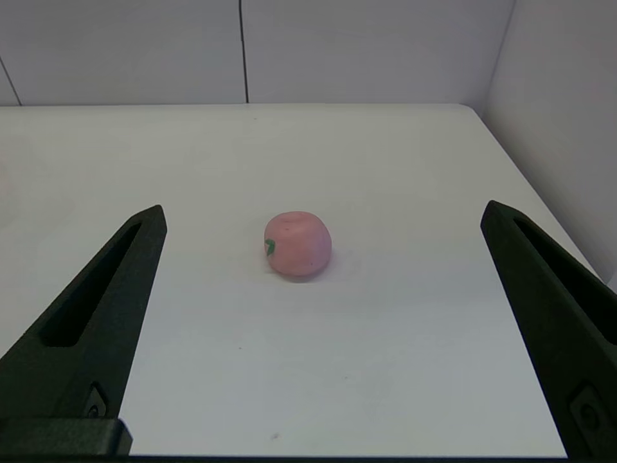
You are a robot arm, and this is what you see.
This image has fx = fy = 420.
Length of the straight line joining the point at (x=552, y=276) and the point at (x=422, y=406)? (Unit: cm) Roughly is fine. Leave out the unit. Answer: 24
Which of these is closer to the viewer: the point at (x=25, y=220) or the point at (x=62, y=391)? Answer: point at (x=62, y=391)
How much distance separates the camera from the point at (x=422, y=406)? (Unit: cm) Roughly is fine. Leave out the unit. Answer: 30
What is the Euclidean distance between the point at (x=203, y=56) and the point at (x=62, y=391)? (Unit: cm) Roughly is fine. Leave out the unit. Answer: 68
Estimate how far from the lens the point at (x=203, y=56) is. (Unit: cm) Roughly is fine. Leave out the unit. Answer: 65
When you look at this picture and think about how far things are from the camera, which would you say is nearer, the point at (x=334, y=26) or the point at (x=552, y=276)? Answer: point at (x=552, y=276)
